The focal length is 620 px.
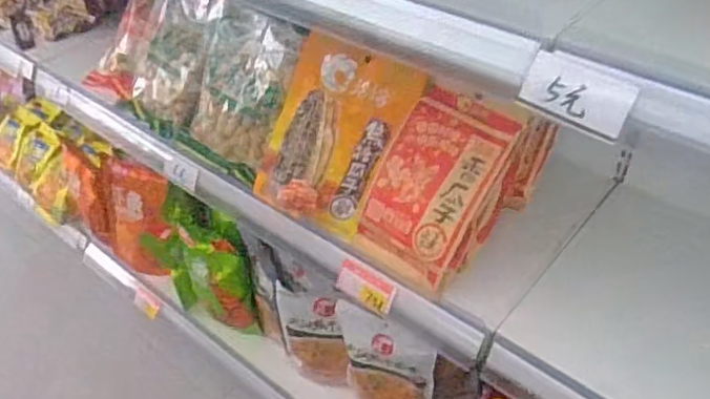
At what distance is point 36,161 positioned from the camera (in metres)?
1.420

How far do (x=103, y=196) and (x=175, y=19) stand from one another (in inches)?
17.90

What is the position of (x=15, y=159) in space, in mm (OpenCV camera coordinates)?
(-799, -95, 1463)

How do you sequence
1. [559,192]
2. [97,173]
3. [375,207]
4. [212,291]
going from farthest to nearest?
[97,173]
[212,291]
[559,192]
[375,207]

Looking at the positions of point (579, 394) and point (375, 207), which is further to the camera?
point (375, 207)

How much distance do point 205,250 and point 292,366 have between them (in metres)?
0.262

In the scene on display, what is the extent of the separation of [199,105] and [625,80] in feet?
2.009

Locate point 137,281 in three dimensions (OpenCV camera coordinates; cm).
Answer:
(-44.5, 16.8, 126.9)

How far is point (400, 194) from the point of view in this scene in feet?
2.244

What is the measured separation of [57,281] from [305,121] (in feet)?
3.346

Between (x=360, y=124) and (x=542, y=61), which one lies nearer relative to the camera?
(x=542, y=61)

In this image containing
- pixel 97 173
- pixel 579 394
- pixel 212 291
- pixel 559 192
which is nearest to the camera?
pixel 579 394

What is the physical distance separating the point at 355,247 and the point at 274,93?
21.9 cm

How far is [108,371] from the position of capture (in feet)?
4.370

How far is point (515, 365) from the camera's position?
0.627m

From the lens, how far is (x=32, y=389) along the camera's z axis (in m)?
1.402

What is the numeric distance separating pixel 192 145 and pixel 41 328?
861mm

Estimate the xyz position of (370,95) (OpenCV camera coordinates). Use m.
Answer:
(0.018, -0.120, 0.715)

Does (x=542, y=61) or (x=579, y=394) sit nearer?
(x=542, y=61)

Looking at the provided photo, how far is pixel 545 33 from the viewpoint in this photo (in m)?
0.410

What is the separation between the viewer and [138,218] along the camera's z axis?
1.213 m

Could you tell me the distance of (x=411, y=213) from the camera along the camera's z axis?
67.5cm

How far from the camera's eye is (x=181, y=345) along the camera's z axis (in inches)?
49.26
